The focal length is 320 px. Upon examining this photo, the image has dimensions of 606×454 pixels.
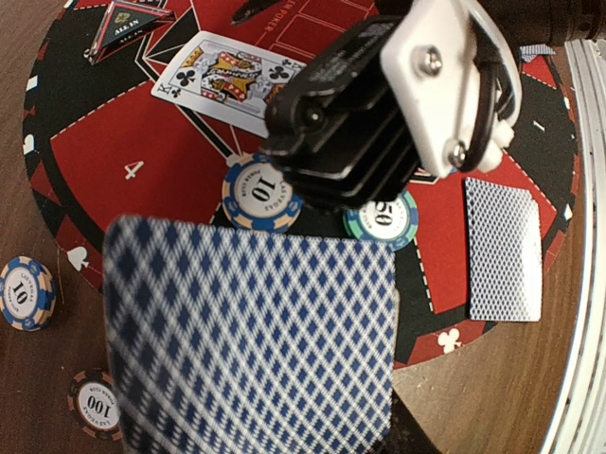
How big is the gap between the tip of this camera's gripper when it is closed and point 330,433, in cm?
3.9

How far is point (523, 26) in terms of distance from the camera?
0.083 meters

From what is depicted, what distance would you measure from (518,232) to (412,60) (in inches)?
6.87

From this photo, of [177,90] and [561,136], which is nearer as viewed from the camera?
[177,90]

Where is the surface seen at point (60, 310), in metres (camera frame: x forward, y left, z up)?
(0.138, 0.142, -0.042)

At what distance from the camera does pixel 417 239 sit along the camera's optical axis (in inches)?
6.77

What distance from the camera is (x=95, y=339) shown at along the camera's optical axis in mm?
139

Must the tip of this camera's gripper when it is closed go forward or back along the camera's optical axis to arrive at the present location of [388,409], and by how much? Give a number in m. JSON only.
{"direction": "back", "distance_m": 0.028}

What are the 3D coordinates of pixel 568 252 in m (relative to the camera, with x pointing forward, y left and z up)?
(0.193, -0.200, -0.012)

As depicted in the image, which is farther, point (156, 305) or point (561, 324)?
point (561, 324)

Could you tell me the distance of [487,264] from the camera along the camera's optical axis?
0.571ft

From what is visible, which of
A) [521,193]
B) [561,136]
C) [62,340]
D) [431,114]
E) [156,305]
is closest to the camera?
[156,305]

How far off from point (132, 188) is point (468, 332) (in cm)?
20.7

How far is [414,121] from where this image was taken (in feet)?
0.206

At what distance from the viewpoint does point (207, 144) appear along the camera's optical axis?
0.544 ft

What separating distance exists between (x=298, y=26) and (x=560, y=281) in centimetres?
26.6

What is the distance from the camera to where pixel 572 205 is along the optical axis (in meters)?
0.200

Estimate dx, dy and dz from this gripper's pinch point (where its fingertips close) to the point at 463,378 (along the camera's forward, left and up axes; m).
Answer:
(0.070, -0.089, -0.032)

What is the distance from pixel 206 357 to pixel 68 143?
191 mm

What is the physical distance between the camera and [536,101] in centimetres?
21.6

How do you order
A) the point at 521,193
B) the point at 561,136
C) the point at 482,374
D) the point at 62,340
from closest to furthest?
1. the point at 62,340
2. the point at 482,374
3. the point at 521,193
4. the point at 561,136

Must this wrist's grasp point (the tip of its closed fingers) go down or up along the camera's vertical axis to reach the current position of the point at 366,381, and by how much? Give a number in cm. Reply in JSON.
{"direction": "up", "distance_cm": 2.2}

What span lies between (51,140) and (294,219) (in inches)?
6.60

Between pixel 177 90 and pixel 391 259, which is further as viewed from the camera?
pixel 177 90

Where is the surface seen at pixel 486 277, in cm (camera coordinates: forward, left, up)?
(17.2, -10.5, -2.5)

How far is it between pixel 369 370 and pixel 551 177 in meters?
0.237

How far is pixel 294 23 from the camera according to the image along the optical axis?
19.2 cm
